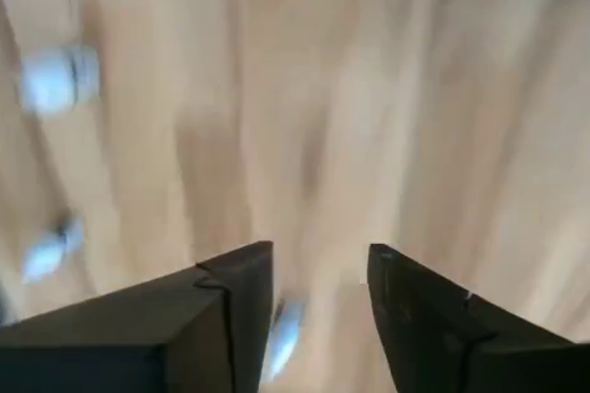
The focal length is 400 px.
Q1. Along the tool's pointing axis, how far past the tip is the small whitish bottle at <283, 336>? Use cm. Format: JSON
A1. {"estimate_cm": 15.8}

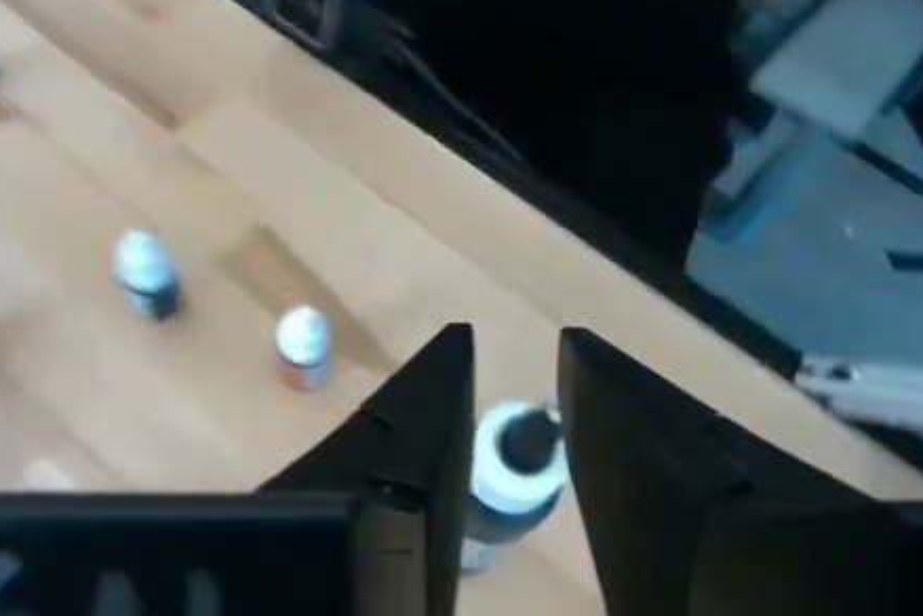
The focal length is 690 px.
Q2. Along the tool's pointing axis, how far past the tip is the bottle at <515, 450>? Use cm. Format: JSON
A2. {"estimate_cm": 5.1}

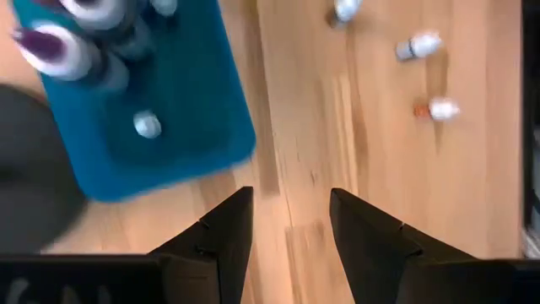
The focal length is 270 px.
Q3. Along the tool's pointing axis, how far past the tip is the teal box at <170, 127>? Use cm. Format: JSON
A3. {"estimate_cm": 15.2}

